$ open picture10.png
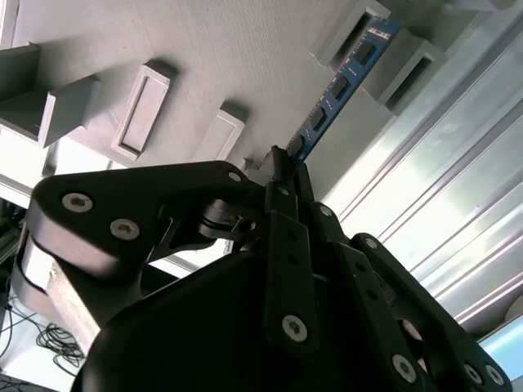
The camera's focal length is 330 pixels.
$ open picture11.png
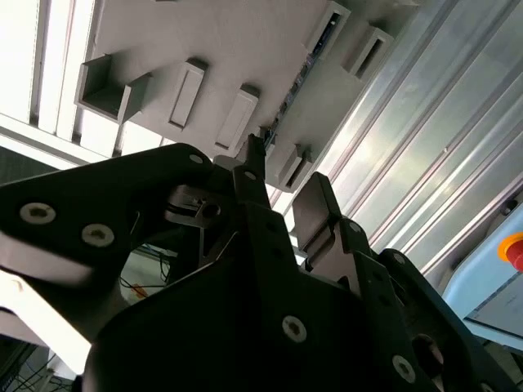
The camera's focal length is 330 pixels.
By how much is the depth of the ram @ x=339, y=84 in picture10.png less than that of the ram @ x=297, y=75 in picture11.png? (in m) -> 0.115 m
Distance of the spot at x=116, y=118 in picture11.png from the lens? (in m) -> 0.249 m
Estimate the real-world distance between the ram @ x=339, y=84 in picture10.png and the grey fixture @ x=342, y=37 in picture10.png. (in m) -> 0.026 m
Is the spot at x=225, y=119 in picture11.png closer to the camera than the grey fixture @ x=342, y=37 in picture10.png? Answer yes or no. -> No
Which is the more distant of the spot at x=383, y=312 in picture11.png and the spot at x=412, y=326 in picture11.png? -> The spot at x=412, y=326 in picture11.png
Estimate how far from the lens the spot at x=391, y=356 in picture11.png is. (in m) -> 0.070 m
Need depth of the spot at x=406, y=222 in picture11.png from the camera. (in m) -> 0.336 m
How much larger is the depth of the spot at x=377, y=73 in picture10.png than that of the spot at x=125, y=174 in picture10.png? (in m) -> 0.082 m
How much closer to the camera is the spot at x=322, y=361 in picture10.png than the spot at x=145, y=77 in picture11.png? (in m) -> 0.193 m
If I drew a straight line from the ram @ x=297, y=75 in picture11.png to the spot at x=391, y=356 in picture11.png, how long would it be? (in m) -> 0.230 m
